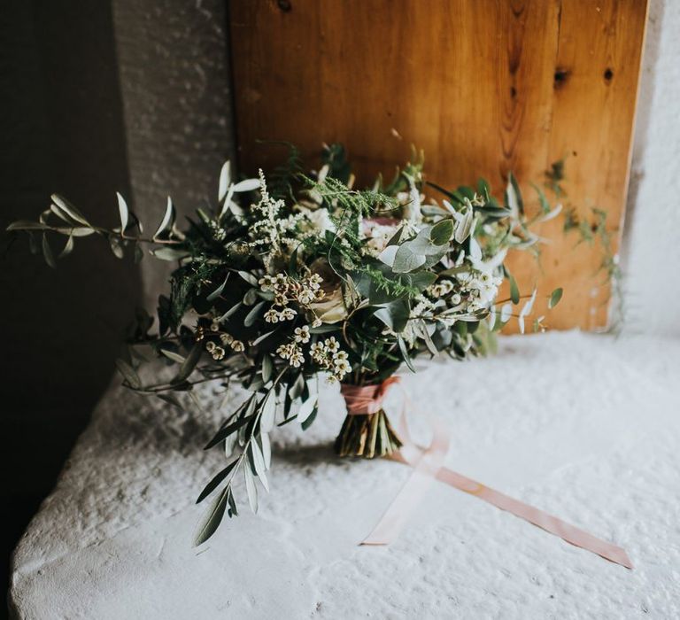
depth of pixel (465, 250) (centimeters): 87
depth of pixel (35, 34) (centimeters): 122
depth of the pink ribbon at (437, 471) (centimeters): 92
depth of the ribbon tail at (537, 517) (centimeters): 85
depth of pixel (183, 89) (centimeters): 109
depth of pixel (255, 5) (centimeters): 103
